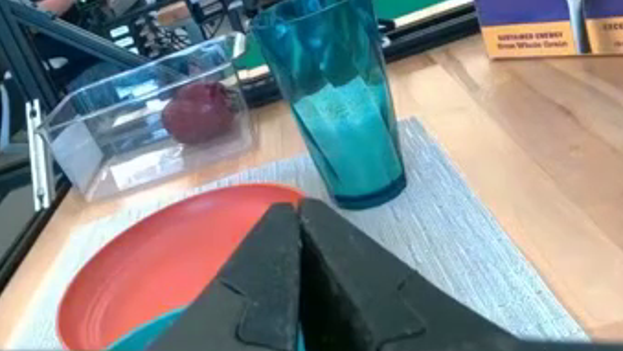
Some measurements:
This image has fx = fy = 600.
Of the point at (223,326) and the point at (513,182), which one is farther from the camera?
point at (513,182)
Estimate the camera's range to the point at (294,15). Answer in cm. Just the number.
44.7
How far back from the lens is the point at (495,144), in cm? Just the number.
49.0
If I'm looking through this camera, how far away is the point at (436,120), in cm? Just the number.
55.9
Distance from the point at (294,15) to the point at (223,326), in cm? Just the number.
40.7
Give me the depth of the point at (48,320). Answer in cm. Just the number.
45.7
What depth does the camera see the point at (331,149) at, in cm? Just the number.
44.1
